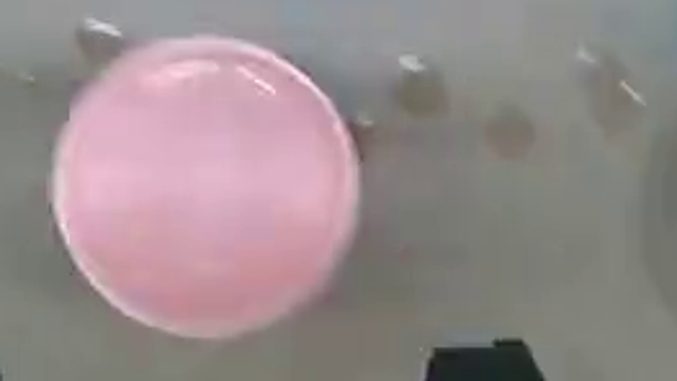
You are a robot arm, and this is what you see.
From this photo, how wide is the pink bowl @ (204, 166)?
Approx. 5.5 inches.
How far off is the pink bowl @ (204, 166) from whoever took this picture?
Approx. 19.1 inches.
